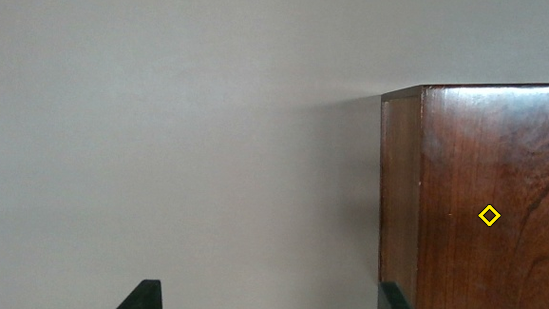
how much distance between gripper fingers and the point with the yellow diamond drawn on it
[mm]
It's 362 mm.
